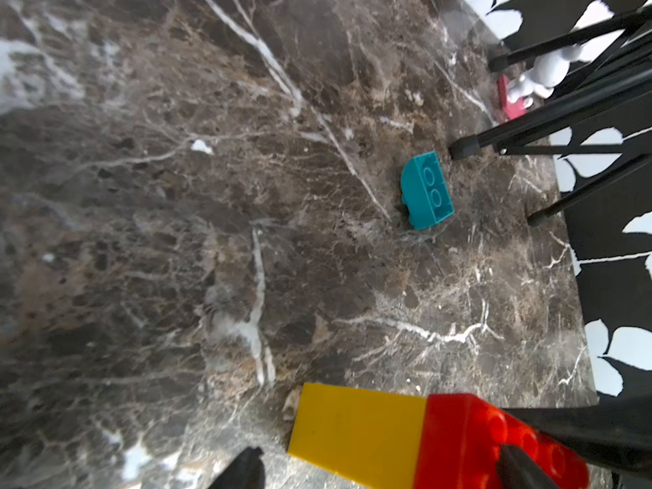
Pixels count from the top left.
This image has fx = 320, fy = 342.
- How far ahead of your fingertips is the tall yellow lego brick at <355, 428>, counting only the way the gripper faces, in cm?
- About 2.8 cm, forward only.
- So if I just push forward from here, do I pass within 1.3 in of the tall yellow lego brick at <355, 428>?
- Yes.
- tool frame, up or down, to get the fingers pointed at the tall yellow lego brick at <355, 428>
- Shift down.
